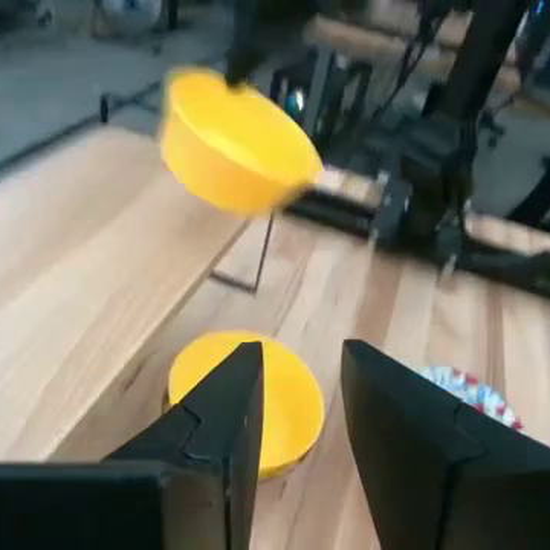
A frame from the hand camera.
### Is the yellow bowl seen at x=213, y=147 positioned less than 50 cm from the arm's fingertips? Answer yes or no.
yes

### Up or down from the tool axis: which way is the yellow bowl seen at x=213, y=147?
up

